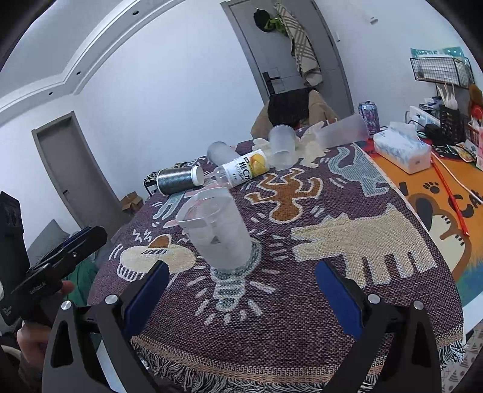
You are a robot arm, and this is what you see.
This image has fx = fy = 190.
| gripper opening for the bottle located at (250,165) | 2.3 inches. |
